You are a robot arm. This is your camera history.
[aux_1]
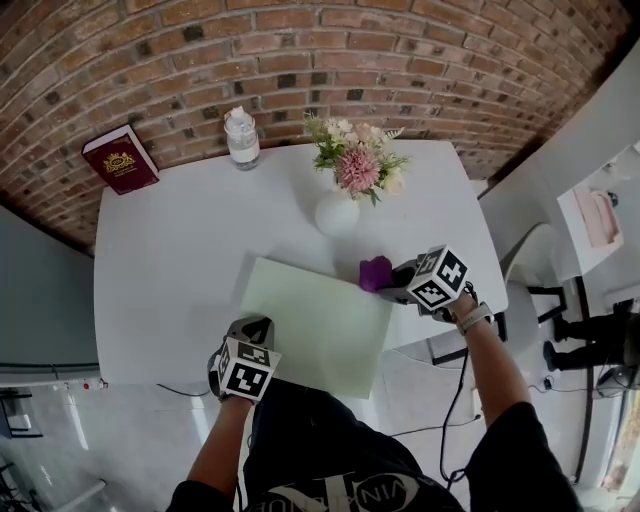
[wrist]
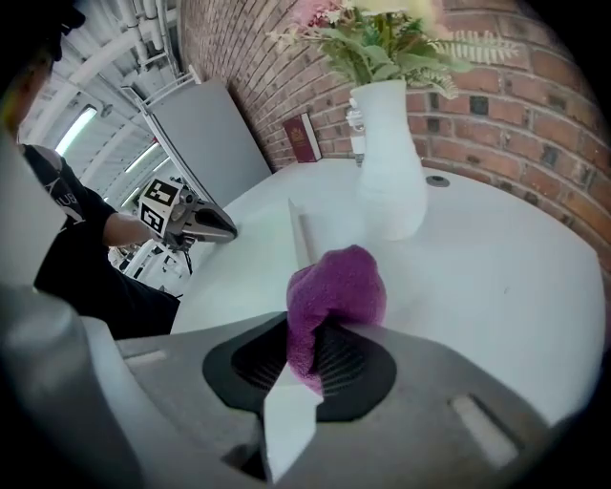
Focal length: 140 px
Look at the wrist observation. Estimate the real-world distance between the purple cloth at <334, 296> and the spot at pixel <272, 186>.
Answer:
60.5cm
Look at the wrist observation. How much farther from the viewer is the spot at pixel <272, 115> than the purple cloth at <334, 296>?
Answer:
57.9cm
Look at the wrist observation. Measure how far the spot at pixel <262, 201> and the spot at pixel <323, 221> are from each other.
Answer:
31.5cm
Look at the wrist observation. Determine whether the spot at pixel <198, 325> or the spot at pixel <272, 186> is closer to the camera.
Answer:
the spot at pixel <198, 325>
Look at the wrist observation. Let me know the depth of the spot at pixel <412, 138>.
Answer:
28.6cm
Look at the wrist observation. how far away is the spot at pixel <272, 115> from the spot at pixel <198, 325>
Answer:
98.0cm
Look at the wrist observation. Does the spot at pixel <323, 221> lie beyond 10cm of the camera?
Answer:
yes
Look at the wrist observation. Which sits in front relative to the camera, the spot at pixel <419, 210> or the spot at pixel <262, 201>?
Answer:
the spot at pixel <419, 210>
